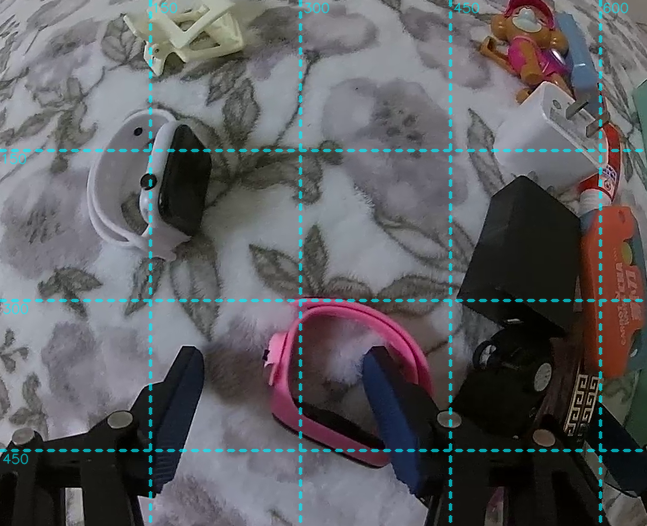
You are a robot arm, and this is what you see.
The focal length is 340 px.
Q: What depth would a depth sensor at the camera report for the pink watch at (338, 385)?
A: 95 millimetres.
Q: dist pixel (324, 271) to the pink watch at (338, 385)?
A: 34 millimetres.
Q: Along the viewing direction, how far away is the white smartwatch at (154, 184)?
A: 80 millimetres.
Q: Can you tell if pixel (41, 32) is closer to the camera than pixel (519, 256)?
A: No.
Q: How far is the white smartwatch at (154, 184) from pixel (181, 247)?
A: 24 millimetres.
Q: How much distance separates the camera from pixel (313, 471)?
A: 90 millimetres.
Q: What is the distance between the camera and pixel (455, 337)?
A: 99 millimetres.
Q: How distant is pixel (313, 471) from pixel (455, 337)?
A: 59 millimetres.
